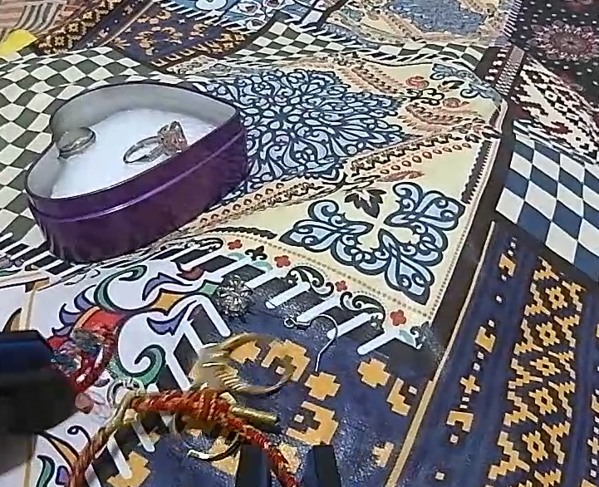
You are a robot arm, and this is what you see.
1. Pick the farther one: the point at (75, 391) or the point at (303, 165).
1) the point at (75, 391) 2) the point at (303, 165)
2
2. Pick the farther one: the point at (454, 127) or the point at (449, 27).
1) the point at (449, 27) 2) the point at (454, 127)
1
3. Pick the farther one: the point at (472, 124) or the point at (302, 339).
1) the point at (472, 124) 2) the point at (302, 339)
1
